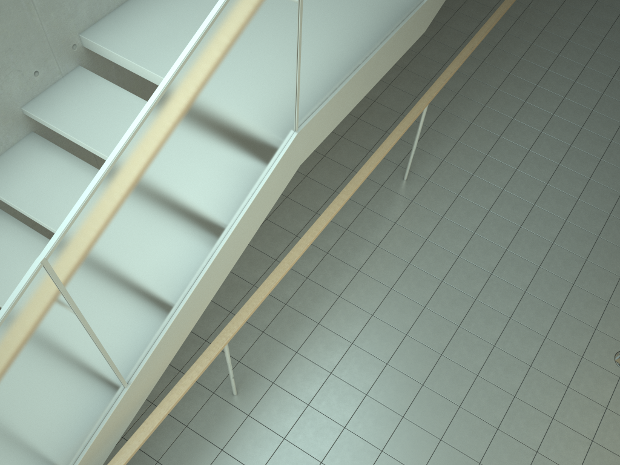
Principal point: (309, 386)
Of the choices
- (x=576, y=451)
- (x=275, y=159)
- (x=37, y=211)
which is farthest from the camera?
(x=576, y=451)

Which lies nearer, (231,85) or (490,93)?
(231,85)

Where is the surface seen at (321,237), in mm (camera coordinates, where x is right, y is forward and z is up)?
(99, 4550, 1317)

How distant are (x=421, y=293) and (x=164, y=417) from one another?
249cm

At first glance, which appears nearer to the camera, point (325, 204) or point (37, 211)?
point (37, 211)

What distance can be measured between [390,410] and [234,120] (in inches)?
92.0

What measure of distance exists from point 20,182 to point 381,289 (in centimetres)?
269

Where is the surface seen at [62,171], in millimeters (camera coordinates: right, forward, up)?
(-1465, 3046, 1276)

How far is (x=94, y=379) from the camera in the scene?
236 cm

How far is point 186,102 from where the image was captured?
1907 mm

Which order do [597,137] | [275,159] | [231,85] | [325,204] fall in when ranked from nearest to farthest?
1. [231,85]
2. [275,159]
3. [325,204]
4. [597,137]

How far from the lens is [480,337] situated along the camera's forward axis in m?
4.21

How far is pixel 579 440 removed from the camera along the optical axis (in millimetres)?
3885

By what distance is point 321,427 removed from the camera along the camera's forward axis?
3.82 m

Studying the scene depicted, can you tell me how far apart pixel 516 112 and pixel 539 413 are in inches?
134

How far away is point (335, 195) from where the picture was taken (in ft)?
15.6

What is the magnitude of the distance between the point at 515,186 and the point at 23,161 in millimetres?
4162

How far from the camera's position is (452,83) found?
5.51 meters

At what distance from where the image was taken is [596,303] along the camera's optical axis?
442 cm

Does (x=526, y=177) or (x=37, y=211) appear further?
(x=526, y=177)

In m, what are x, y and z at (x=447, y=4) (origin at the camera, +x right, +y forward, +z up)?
(1.63, 6.09, 4.52)

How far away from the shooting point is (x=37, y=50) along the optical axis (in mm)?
2929

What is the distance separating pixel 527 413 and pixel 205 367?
2.49 m
